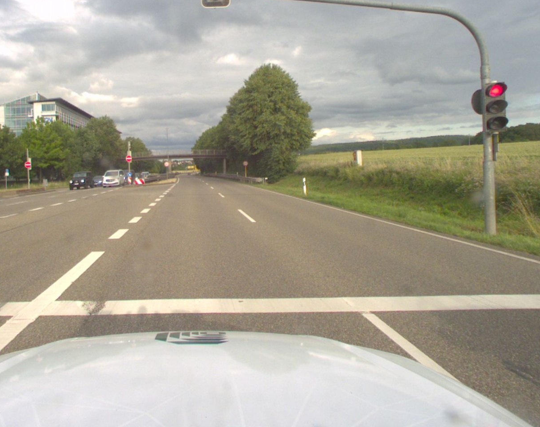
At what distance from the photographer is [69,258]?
23.9ft

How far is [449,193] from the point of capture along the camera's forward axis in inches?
742

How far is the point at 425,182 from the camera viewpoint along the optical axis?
68.2ft

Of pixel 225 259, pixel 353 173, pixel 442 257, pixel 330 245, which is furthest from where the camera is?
pixel 353 173

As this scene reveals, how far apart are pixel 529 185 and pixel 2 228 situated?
15.5 m

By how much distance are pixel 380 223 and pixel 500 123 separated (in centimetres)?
367

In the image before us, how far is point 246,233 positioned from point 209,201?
10.8 m

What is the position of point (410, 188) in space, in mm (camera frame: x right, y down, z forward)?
(6385, -1235, 22068)

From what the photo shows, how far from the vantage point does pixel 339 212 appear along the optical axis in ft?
51.2

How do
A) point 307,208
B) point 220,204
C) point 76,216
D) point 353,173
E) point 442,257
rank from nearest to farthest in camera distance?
point 442,257 < point 76,216 < point 307,208 < point 220,204 < point 353,173

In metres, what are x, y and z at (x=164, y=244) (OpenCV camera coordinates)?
(-2.21, 0.65, 8.77)

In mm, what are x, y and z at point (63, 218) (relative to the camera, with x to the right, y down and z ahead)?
(-6917, 225, 13592)

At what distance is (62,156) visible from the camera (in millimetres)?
72414

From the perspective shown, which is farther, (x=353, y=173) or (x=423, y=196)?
(x=353, y=173)

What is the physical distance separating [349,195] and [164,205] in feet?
39.7

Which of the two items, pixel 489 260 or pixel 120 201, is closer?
pixel 489 260

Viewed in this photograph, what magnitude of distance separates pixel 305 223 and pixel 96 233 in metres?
5.68

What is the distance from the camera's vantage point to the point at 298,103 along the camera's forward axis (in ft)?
159

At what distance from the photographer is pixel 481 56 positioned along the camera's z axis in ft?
36.2

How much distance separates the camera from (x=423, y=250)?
867cm

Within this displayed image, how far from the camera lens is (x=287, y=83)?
5164cm

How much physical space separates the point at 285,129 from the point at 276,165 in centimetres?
403

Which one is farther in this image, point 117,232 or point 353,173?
point 353,173
